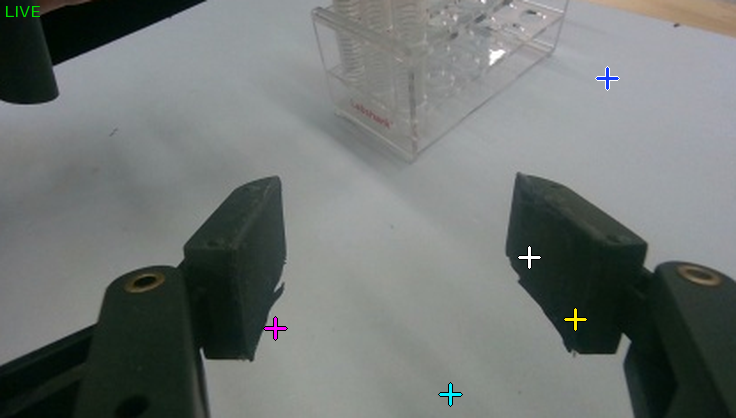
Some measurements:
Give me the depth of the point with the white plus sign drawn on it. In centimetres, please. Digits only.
9.4
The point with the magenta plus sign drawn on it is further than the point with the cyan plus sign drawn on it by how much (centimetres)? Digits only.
2.6
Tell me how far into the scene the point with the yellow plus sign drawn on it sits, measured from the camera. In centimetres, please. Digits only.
7.9
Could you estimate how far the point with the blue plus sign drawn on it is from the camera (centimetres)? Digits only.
26.4
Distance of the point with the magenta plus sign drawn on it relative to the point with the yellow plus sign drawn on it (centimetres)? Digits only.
14.0
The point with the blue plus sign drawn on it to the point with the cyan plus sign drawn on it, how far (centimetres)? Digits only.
23.8
